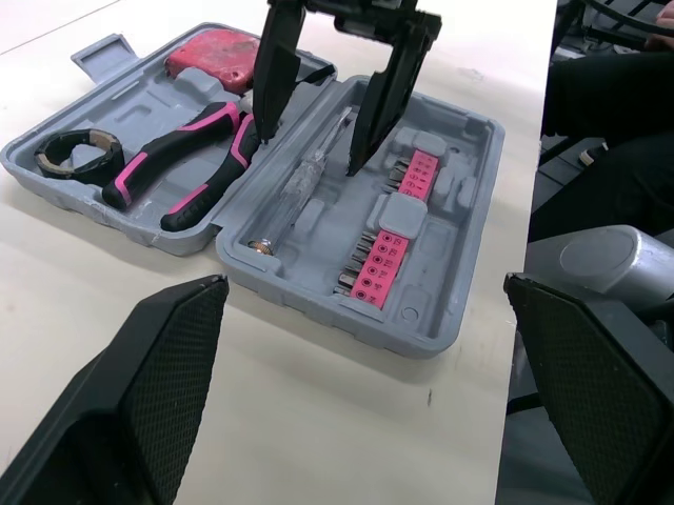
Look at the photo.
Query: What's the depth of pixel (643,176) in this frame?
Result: Around 74.8 centimeters.
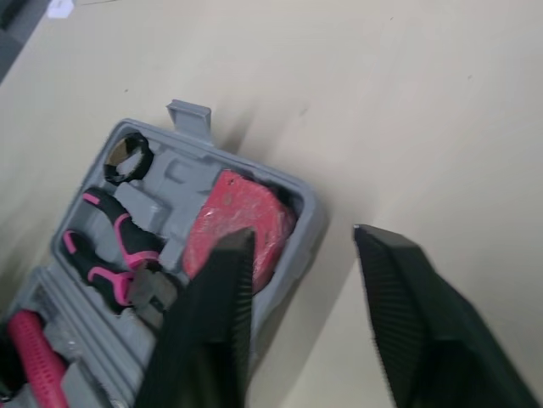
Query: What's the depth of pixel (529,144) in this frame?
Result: Around 12.6 centimeters.
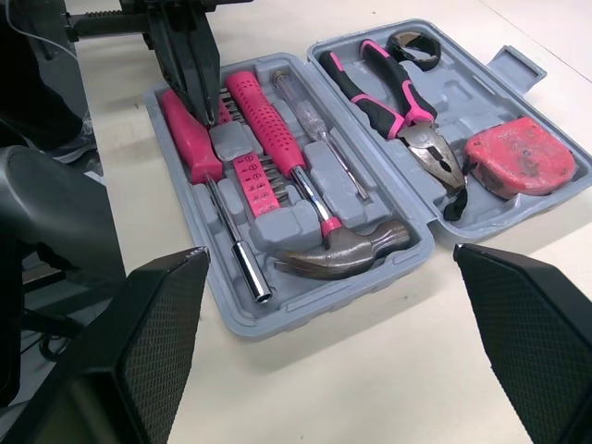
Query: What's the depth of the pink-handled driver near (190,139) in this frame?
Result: Around 23.3 centimeters.
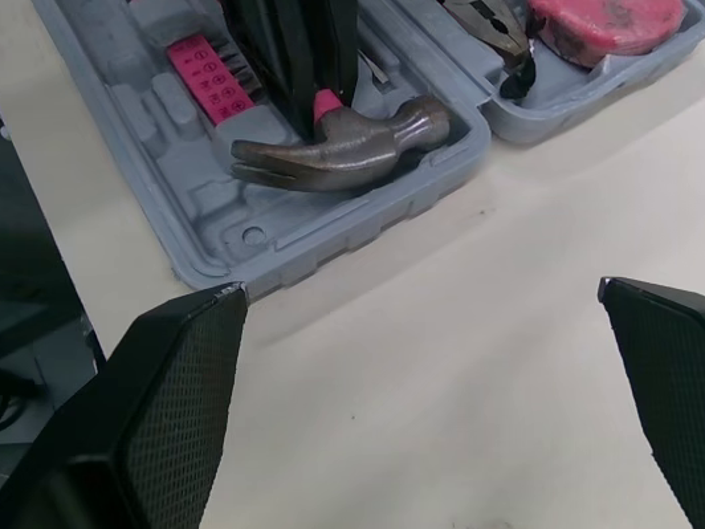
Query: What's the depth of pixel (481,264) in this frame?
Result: Around 18.1 centimeters.
